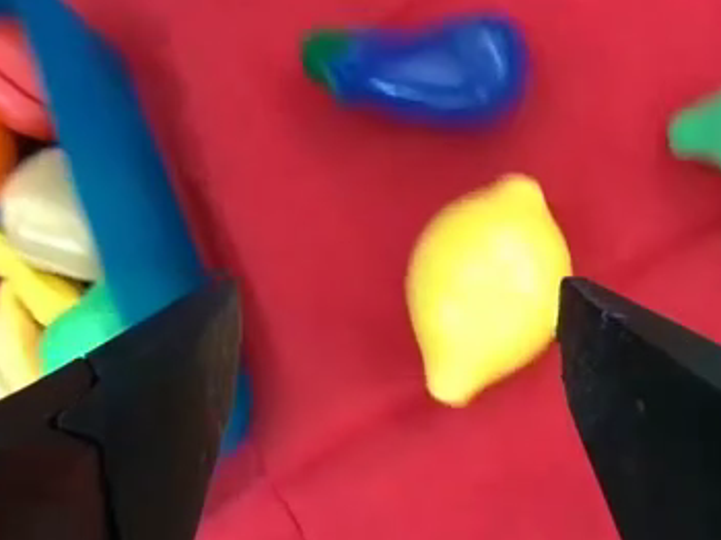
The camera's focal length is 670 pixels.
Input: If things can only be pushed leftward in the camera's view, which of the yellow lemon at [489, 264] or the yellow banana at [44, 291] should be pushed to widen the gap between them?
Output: the yellow banana
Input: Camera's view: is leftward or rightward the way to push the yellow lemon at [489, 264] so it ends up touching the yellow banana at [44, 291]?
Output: leftward
